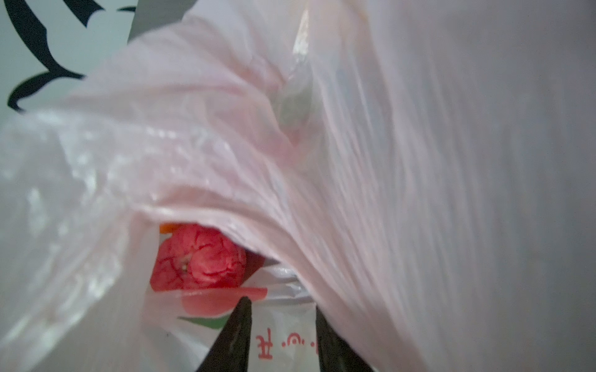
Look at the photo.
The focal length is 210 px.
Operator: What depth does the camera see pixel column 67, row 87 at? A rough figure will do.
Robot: ~33 centimetres
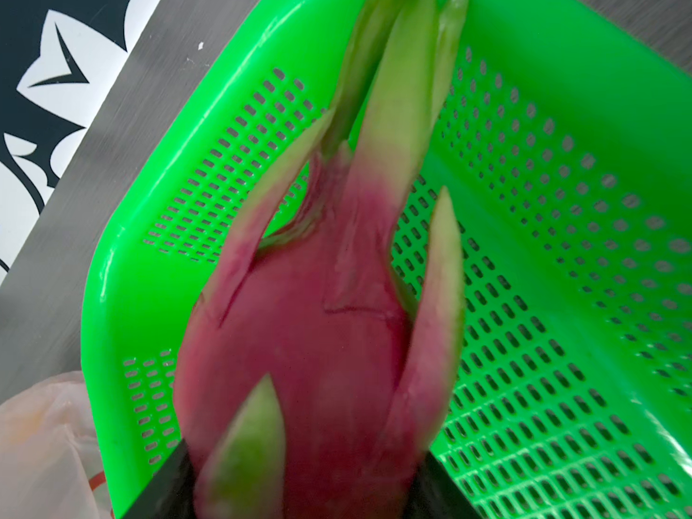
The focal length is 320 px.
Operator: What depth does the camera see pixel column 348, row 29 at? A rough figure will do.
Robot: ~14 centimetres
